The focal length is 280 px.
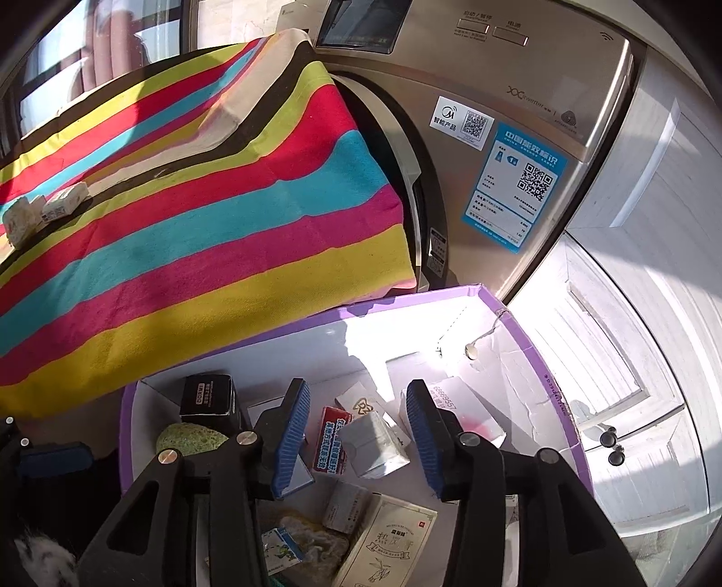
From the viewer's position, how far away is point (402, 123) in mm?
233

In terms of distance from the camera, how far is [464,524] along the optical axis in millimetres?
44

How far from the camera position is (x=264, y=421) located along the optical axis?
0.284 ft

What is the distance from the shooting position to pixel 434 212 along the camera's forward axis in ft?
0.890

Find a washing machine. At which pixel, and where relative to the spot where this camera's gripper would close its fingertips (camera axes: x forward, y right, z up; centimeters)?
(519, 136), offset (3.3, 13.0, 17.7)

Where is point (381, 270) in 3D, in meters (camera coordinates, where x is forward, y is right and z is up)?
(0.188, 0.017, 0.027)

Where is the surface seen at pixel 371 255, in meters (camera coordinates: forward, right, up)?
(0.191, 0.011, 0.038)

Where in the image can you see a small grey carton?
[372, 445]

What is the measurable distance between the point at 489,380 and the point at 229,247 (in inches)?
10.05

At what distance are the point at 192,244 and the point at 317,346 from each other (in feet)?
0.409

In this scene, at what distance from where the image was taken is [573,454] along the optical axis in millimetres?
150

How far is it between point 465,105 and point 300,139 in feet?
0.543

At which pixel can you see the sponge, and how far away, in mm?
[190, 438], 145 mm

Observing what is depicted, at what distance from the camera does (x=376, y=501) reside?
17.5cm

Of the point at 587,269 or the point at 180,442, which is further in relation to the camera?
the point at 587,269

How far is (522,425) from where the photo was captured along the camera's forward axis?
0.209 meters

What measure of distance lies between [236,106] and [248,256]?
0.270 meters

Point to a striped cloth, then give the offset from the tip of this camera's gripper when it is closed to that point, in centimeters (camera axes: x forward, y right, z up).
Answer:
(203, 217), offset (6.6, -12.7, 11.3)

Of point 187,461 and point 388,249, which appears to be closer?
point 187,461

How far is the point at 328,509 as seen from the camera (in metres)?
0.187

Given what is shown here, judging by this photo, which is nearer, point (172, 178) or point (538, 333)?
point (172, 178)
